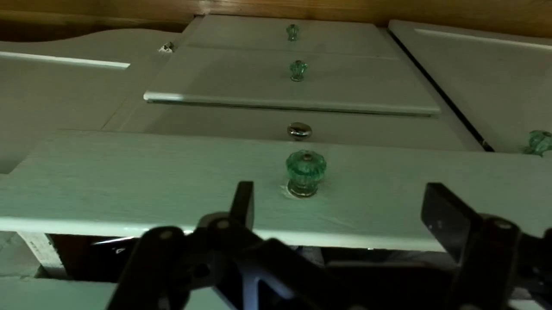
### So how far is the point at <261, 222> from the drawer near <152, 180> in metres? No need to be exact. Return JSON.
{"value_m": 0.09}

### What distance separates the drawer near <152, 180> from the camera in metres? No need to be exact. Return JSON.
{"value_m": 0.25}

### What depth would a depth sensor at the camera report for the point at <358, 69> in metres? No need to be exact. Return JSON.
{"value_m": 0.59}

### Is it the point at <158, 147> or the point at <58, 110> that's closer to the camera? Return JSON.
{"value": "point at <158, 147>"}

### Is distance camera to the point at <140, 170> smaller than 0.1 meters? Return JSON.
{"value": false}

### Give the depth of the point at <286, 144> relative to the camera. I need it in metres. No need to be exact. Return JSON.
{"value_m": 0.29}

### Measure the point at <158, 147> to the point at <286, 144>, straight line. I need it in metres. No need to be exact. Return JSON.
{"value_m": 0.11}

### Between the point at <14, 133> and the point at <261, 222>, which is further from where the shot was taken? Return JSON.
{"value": "point at <14, 133>"}

